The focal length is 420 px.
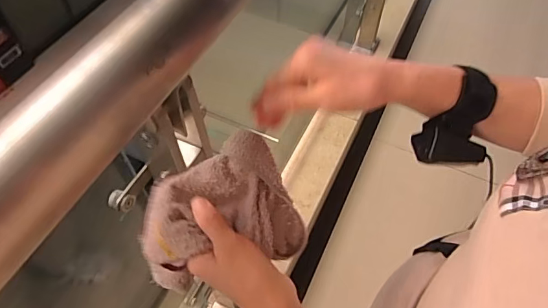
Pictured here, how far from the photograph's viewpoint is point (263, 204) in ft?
1.314

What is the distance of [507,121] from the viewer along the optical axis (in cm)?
37.9

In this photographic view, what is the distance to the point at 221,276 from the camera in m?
0.357

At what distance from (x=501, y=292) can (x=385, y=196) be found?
1.402 m

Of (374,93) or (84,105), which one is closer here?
(84,105)

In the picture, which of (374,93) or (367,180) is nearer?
(374,93)

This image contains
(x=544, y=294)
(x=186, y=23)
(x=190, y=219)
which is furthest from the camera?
(x=190, y=219)

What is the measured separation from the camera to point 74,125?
0.271 metres

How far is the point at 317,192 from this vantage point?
4.339ft

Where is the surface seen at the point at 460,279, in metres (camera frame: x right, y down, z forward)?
(0.131, 0.088, 0.296)

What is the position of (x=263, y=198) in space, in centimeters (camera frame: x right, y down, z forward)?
(-0.9, 4.1, 40.1)

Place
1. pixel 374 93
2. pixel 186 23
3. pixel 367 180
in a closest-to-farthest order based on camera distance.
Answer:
pixel 186 23 < pixel 374 93 < pixel 367 180

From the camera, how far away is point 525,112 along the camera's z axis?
1.217 ft

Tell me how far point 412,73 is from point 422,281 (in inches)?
8.43

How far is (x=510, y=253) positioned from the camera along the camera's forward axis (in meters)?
0.258

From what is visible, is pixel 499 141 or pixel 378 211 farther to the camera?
pixel 378 211

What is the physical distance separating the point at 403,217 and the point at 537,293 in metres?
1.457

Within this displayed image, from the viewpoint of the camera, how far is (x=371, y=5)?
60.25 inches

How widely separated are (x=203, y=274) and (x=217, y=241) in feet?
0.120

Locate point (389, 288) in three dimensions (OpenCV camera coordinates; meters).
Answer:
(0.131, 0.150, 0.479)

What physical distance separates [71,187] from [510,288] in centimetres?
27.4

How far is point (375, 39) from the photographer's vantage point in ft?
5.412

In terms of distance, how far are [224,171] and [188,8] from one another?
15.2 cm
